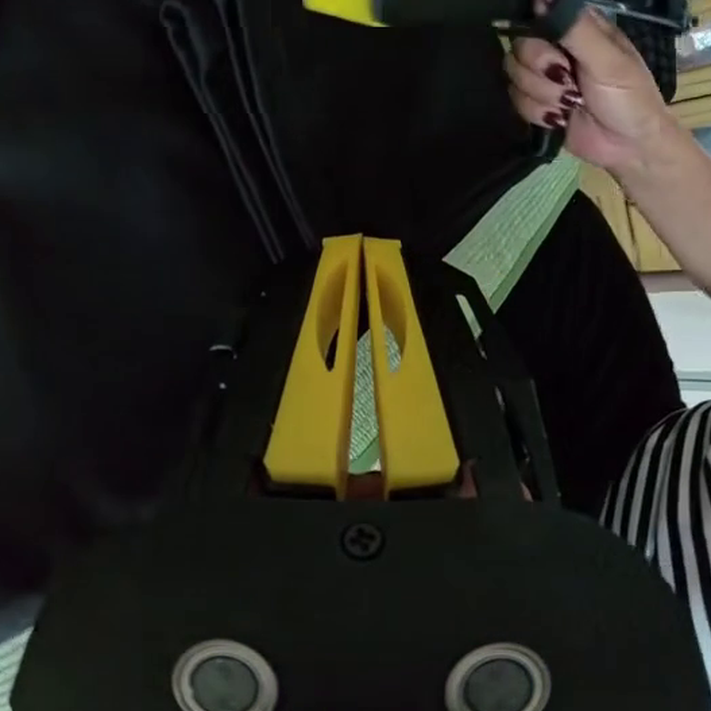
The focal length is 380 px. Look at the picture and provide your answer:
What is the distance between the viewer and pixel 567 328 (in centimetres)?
42.9

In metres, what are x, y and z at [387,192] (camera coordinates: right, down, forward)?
(0.022, -0.110, 0.243)

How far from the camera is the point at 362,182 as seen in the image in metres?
0.229

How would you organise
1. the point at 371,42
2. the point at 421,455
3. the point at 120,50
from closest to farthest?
the point at 421,455
the point at 120,50
the point at 371,42

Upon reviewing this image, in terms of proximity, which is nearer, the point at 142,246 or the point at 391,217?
the point at 142,246

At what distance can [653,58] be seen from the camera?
0.410 metres

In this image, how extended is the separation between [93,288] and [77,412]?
0.059 m

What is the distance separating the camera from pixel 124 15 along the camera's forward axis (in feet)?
0.402

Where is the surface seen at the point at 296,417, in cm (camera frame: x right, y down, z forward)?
(-1.2, 1.3, 7.8)

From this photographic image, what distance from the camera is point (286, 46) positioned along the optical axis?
168mm

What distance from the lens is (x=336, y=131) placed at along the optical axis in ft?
0.681

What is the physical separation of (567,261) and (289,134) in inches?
15.41

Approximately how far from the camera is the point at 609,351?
429mm

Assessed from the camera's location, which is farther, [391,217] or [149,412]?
[391,217]

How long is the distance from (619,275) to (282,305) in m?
0.520

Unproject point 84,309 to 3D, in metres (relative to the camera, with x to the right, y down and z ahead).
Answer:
(-0.125, -0.014, 0.151)

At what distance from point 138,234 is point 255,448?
5.61 inches

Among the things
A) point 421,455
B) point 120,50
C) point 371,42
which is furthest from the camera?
point 371,42

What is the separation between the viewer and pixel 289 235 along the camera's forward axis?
0.205m

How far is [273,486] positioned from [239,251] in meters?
0.155

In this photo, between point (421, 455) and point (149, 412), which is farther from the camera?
point (149, 412)

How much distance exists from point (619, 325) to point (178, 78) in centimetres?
53.7

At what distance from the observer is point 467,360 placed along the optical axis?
85 millimetres
